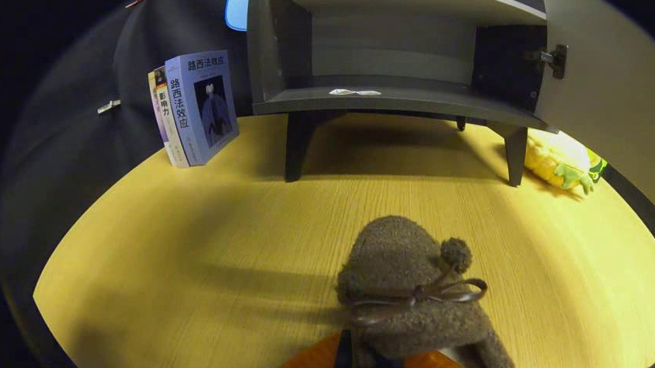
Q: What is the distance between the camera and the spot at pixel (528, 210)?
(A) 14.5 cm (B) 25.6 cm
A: B
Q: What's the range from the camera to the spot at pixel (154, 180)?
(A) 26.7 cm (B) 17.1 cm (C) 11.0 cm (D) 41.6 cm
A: D
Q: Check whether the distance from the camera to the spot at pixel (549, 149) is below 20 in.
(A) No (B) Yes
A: B
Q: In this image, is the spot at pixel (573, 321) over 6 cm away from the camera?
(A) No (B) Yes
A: B
